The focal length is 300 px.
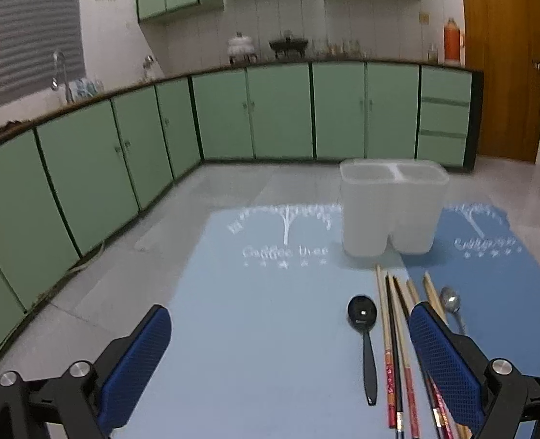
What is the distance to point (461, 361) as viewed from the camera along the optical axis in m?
0.068

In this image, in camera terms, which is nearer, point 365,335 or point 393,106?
point 365,335

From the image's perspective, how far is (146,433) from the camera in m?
0.216

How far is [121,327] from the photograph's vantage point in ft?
3.251

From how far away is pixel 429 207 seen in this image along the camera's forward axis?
36.5cm

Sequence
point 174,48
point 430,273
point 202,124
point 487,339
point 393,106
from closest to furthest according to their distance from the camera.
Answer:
1. point 487,339
2. point 430,273
3. point 393,106
4. point 202,124
5. point 174,48

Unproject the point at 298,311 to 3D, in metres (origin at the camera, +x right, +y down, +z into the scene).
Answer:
(0.033, 0.112, 0.347)

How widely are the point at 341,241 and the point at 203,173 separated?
1968 millimetres

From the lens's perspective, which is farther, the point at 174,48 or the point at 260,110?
the point at 174,48

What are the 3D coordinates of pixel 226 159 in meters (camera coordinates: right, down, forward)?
(-0.355, -0.486, 2.386)

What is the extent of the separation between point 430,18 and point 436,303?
2.481 m

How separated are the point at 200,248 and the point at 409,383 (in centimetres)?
36.9

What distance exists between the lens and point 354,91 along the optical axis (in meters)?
1.795

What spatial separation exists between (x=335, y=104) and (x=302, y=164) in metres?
0.531

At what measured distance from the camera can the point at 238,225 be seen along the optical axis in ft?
1.740

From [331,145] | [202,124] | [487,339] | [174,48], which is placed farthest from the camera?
[174,48]

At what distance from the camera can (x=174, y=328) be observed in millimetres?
340

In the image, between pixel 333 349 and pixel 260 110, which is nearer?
pixel 333 349

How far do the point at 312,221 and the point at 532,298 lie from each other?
388 mm

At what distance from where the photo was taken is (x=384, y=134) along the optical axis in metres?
1.884

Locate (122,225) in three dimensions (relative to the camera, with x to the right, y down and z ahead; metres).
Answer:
(-0.858, 0.036, 1.568)

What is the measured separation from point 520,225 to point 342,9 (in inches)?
81.30

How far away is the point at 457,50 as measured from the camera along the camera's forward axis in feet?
4.950
